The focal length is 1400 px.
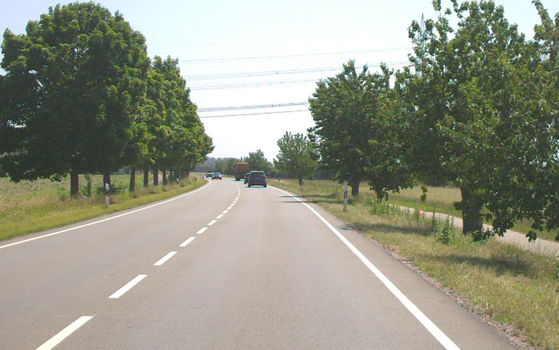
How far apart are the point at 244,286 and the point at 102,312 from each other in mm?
3811

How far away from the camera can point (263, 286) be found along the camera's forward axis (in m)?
18.6

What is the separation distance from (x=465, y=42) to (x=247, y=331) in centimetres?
2674

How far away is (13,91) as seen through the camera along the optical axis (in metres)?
65.8

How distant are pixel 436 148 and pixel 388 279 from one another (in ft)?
66.2

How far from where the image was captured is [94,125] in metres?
67.5

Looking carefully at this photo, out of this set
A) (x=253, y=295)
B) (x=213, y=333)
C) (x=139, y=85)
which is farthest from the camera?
(x=139, y=85)

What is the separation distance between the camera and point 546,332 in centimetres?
1330

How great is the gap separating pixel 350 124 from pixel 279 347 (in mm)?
63359

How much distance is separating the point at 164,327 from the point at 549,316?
4477 millimetres

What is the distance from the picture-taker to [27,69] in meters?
65.5

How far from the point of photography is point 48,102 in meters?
67.3

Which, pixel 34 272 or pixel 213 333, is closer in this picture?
pixel 213 333

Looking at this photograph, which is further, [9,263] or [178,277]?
[9,263]

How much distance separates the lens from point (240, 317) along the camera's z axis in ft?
47.8

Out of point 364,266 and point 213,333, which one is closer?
point 213,333

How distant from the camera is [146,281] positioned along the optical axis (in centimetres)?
1904

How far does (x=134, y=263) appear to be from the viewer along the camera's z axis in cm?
2276

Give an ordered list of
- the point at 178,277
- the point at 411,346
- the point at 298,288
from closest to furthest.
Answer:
the point at 411,346 → the point at 298,288 → the point at 178,277

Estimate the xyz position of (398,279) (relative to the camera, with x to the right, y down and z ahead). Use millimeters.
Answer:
(1699, 1478, 19955)

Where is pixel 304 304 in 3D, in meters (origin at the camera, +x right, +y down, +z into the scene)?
(0.28, 1.47, 15.98)

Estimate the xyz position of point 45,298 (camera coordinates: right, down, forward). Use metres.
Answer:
(-2.76, 1.44, 16.56)

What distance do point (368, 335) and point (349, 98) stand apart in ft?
206
